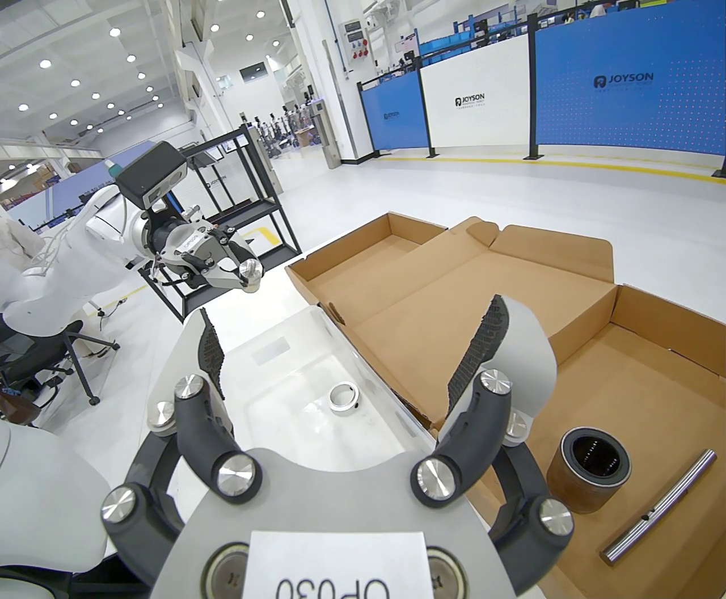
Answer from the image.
Ranking the surface at (247, 31) and the dark bushing at (592, 468) by distance from the camera, which comes out farther? Answer in a sentence.

The surface at (247, 31) is further.

Find the real distance, not the image one, between the dark bushing at (592, 468) and the surface at (478, 69). Use cm. Tell me briefly.

Roughly 375 centimeters in a straight line.

For this image, is the surface at (478, 69) less than 180 centimeters away from the camera? Reply YES or NO.

NO

Please tell me the depth of the surface at (486, 239) as seen from the camera. Use cm. Answer in a sentence.

It's 51 centimeters away.

Please tell me whether the surface at (84, 405) or the surface at (226, 327) is farther from the camera. Tell me briefly.

The surface at (84, 405).

So how far away from us is the surface at (464, 591) in this picture, in cm? Tell me briefly.

About 5 centimeters from the camera.

